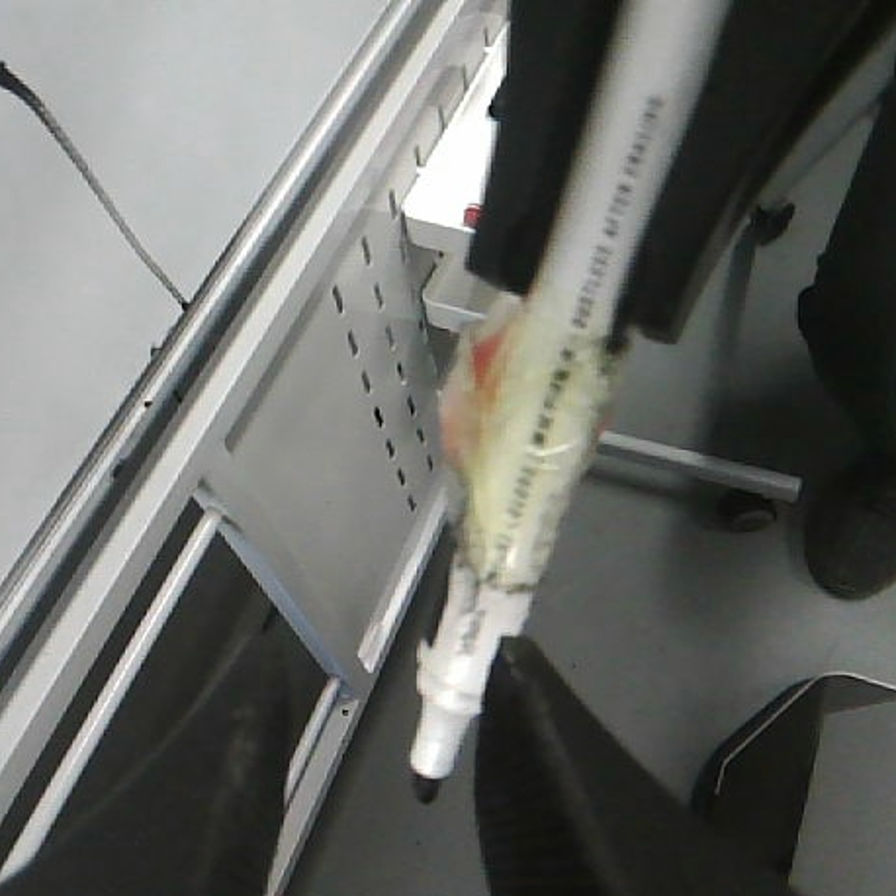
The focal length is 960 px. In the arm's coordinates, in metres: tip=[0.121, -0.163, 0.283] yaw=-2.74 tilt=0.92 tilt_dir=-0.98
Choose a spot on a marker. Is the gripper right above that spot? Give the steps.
Marker: at (542, 392)
Where the gripper would land: (446, 789)
Gap right in the image ≈ 0.023 m
Gap up in the image ≈ 0.015 m
Image right, in the arm's axes = (cos(yaw), sin(yaw)) = (cos(-2.74), sin(-2.74)) = (-0.920, -0.391)
Image up, in the arm's axes = (-sin(yaw), cos(yaw)) = (0.391, -0.920)
Move = gap right × image right + gap up × image up = 0.023 × (-0.920, -0.391) + 0.015 × (0.391, -0.920) = (-0.015, -0.023) m
Target = tip + move = (0.121, -0.163) + (-0.015, -0.023) = (0.106, -0.186) m
Length of the move = √((-0.015)² + (-0.023)²) = 0.027 m
Lined up (within 0.02 m)? 0.027 ≥ 0.02, so no
